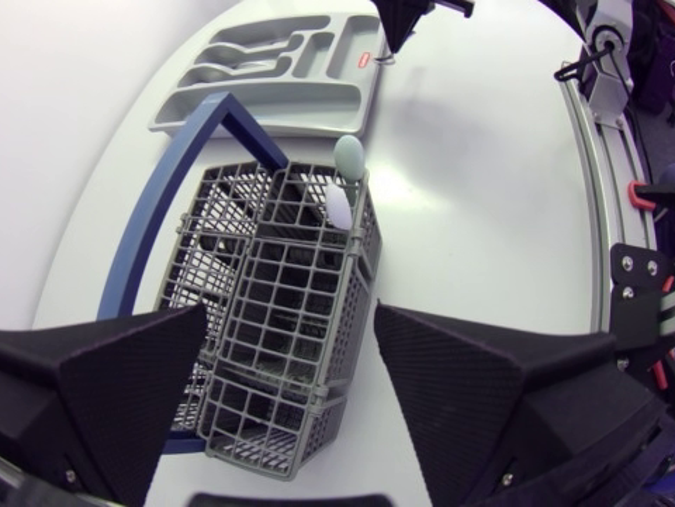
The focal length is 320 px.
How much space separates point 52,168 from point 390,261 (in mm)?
666

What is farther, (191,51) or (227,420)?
(191,51)

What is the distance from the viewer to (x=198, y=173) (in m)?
0.432

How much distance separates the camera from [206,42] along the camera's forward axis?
1.631ft

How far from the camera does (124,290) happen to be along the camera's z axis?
11.7 centimetres

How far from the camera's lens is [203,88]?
0.432m

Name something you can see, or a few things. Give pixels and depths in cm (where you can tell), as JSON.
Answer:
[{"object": "basket", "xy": [276, 297]}, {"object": "upright spoon", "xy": [345, 157], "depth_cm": 20.5}]

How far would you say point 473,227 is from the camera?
1.018 feet

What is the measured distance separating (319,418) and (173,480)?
0.831 feet

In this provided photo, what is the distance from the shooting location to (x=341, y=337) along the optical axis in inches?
8.80

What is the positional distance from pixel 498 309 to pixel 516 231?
83mm

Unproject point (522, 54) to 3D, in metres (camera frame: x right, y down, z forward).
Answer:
(0.314, -0.304, 0.376)

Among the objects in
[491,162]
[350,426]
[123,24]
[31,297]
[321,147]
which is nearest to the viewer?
[350,426]

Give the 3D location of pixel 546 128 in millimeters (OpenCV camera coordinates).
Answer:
(277, -150, 325)

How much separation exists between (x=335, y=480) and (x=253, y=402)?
0.440ft

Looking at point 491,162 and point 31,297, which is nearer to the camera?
point 491,162

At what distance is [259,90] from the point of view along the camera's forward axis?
420 millimetres

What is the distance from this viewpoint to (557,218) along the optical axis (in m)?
0.288
